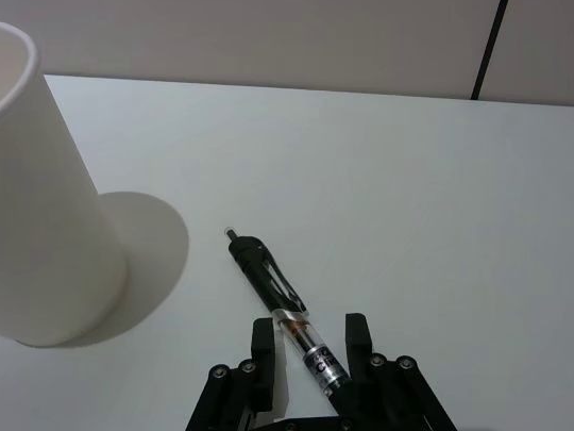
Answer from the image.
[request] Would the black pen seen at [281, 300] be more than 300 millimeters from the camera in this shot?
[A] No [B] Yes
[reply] [A] No
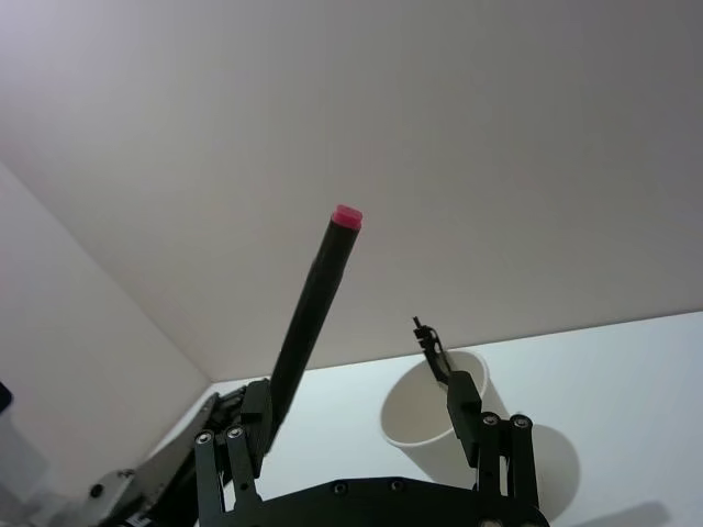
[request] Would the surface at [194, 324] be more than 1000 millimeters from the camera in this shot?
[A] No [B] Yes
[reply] [A] No
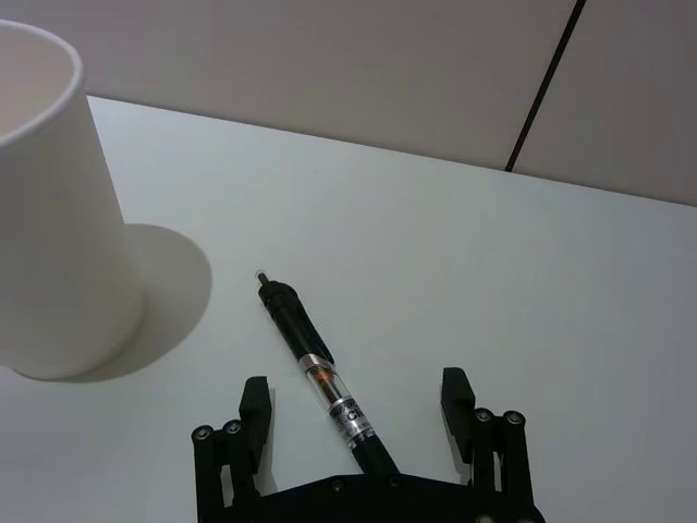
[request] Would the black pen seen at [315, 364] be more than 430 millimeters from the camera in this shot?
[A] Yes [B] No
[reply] [B] No
